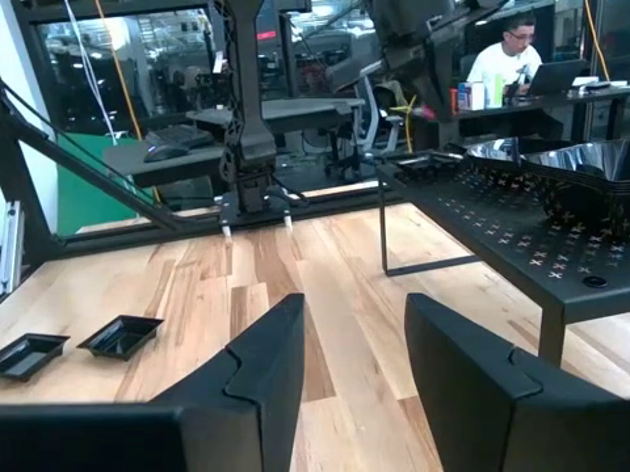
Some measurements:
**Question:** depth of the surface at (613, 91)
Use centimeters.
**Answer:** 270.9

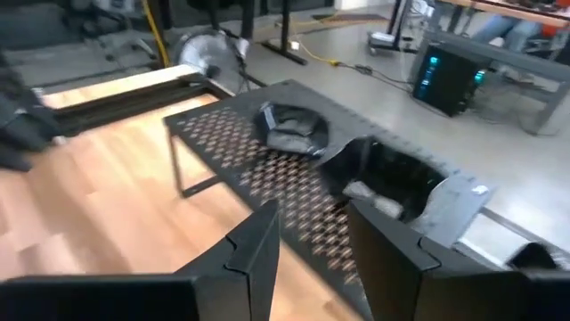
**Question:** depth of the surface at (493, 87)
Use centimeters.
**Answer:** 255.3

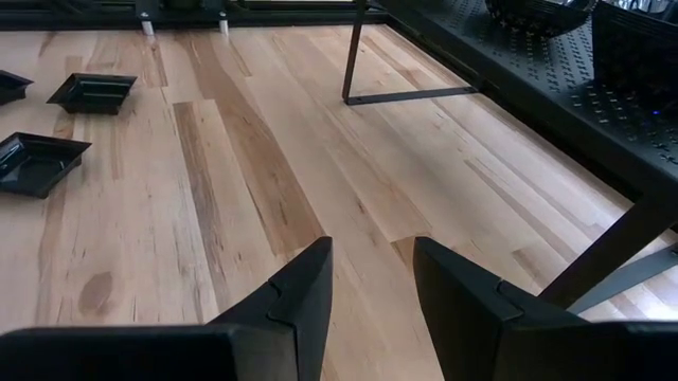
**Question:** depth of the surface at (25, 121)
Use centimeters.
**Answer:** 31.7

